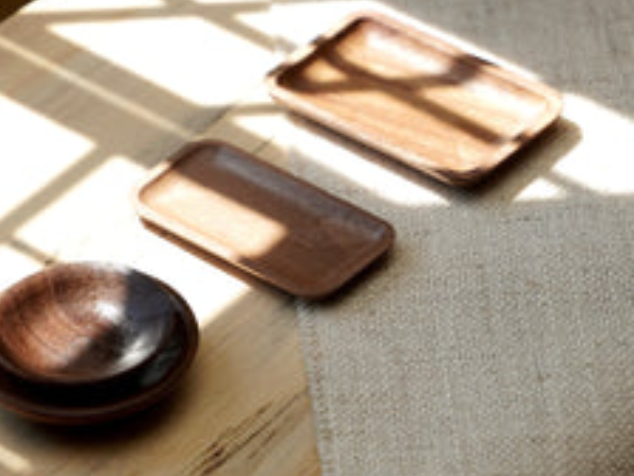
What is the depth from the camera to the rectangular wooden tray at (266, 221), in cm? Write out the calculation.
Edges: (156, 171), (367, 275)
True size across the view ≈ 19.9 cm
Apparent size = sqrt((367 - 156)^2 + (275 - 171)^2) = 235 px
Focal length ≈ 2230 px
Distance from the camera = focal length * true size / apparent size = 2230 * 19.9 / 235 = 188.8 cm
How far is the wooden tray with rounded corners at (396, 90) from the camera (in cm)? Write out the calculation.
Edges: (306, 46), (529, 151)
True size across the view ≈ 22.1 cm
Apparent size = sqrt((529 - 306)^2 + (151 - 46)^2) = 246 px
Distance from the camera = focal length * true size / apparent size = 2230 * 22.1 / 246 = 200.3 cm
